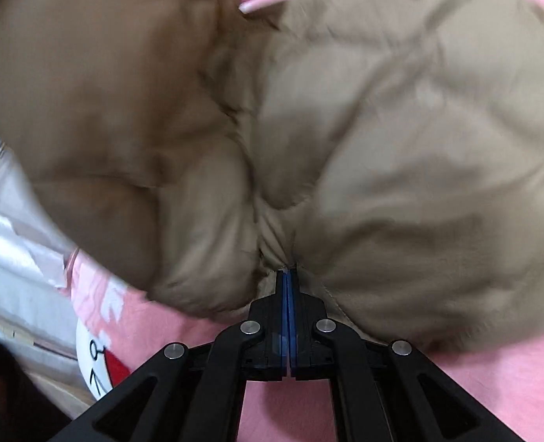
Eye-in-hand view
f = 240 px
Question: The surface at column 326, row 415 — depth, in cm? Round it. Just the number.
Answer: 9

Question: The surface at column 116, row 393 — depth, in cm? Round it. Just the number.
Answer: 4

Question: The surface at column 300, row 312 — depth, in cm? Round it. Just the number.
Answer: 8

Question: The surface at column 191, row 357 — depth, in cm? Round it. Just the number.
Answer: 7

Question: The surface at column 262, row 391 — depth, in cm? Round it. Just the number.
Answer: 11

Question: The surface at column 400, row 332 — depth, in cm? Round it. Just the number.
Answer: 8

